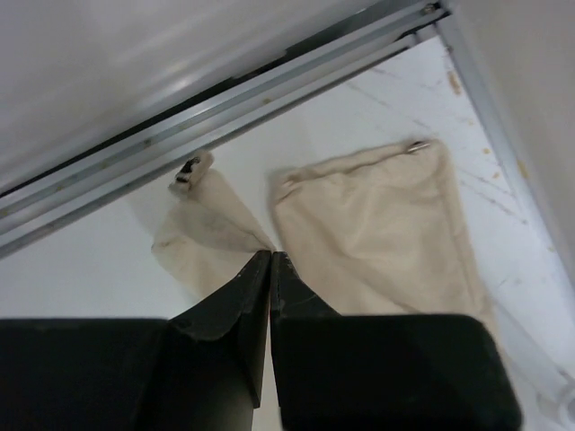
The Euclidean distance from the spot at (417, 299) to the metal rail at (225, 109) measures 30 centimeters.
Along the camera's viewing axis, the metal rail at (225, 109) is 37 centimeters out.
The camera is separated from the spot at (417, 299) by 39 centimeters.
